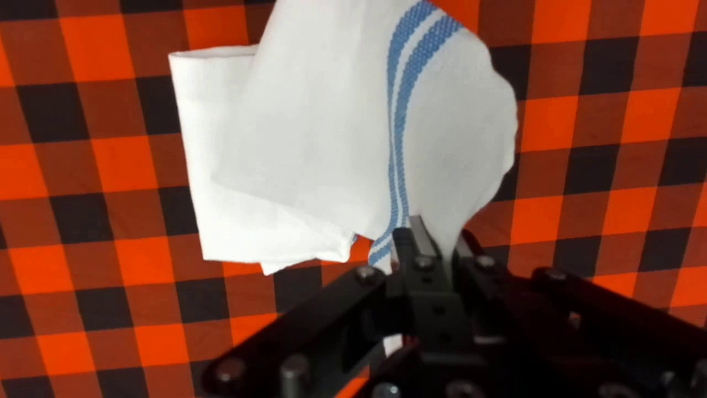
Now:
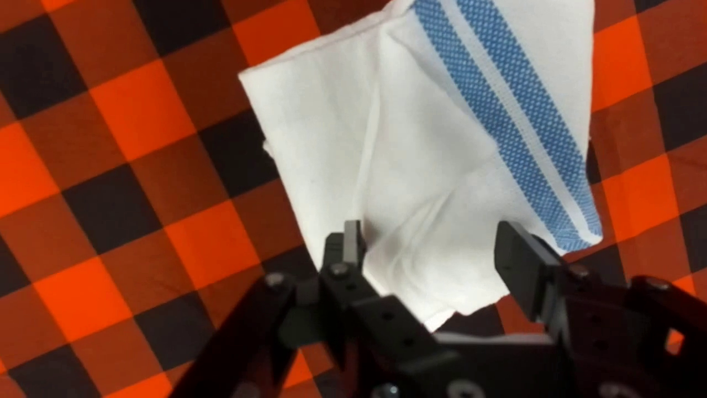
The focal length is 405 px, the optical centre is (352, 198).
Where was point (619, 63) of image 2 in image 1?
hidden
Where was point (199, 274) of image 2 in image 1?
[108, 182]
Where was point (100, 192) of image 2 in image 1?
[46, 97]
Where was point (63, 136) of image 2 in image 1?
[28, 46]
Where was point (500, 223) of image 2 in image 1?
moved
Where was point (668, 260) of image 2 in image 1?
hidden
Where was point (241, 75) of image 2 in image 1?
[170, 56]
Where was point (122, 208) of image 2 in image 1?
[61, 114]
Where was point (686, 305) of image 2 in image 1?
on the gripper
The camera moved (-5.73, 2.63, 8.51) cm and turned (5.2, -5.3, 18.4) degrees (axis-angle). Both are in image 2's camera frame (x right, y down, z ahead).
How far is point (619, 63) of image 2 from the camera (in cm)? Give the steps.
Match in image 1: hidden, so can't triangulate
Depth ~ 22.6 cm
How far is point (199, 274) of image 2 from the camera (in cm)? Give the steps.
Match in image 1: (108, 182)
Lens distortion: small
With the camera's turn undone = (108, 182) rotated by (-5.2, 5.3, -18.4) degrees = (167, 287)
Parallax in x = 167 - 199 = -32 px
Pixels from centre = 167 - 352 = -185 px
Depth = (focal length * move right - pixels from centre * move ahead) / parallax = (405 * (-5.73) - (-185) * 8.51) / (-32) = (-2320.65 - (-1574.35)) / (-32) = -746.3 / (-32) = 23.3 cm
